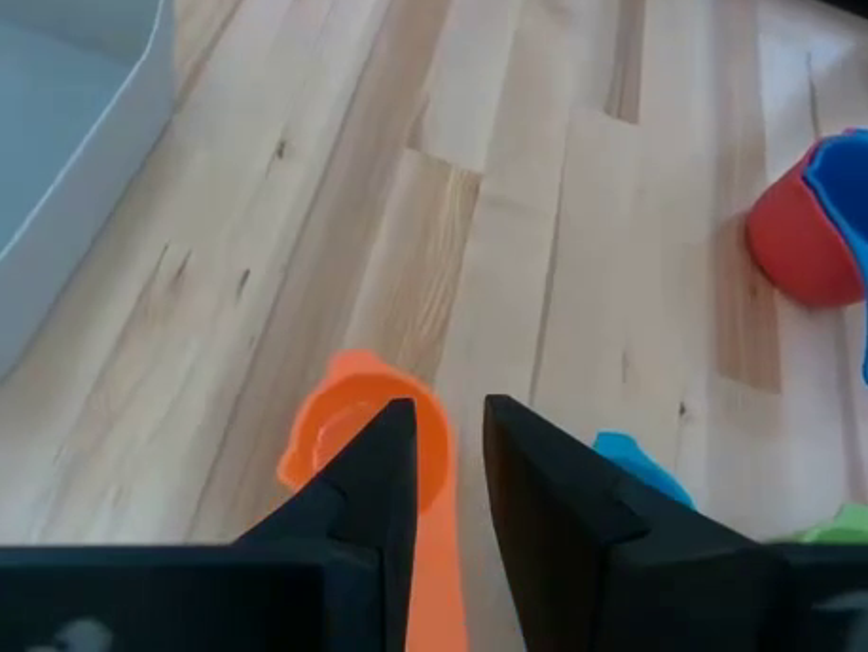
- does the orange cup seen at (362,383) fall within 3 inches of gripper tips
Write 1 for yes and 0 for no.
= 0
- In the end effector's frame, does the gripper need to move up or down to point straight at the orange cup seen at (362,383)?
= down
